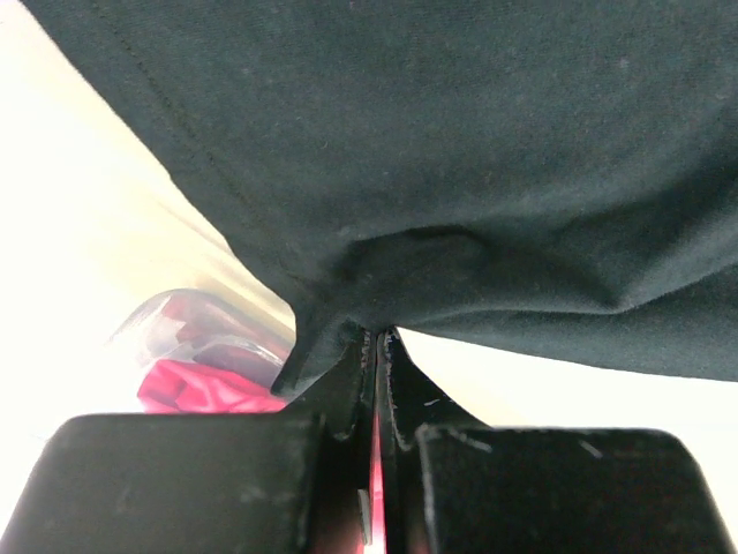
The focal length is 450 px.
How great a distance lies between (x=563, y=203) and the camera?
120mm

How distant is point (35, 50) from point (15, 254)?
0.528 feet

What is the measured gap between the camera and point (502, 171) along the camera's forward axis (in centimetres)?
11.6

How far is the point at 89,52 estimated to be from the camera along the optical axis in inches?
4.65

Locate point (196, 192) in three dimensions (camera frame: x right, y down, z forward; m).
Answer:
(-0.062, -0.030, 0.155)

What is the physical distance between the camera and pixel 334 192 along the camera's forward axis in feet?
0.45

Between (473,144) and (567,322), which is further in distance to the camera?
(567,322)

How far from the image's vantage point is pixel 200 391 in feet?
0.87

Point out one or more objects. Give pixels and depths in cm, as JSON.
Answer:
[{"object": "black cloth", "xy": [461, 150], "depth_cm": 11.5}]

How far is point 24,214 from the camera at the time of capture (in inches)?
8.09

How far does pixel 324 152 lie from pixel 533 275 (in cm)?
7.1

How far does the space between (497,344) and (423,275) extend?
0.04 meters

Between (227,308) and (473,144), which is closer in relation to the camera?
(473,144)

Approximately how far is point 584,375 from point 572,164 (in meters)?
0.10

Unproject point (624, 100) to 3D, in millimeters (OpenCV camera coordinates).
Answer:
(54, -38, 97)

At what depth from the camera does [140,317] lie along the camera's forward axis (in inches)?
9.90

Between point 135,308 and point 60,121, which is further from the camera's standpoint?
point 135,308

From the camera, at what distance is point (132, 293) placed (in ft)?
0.79
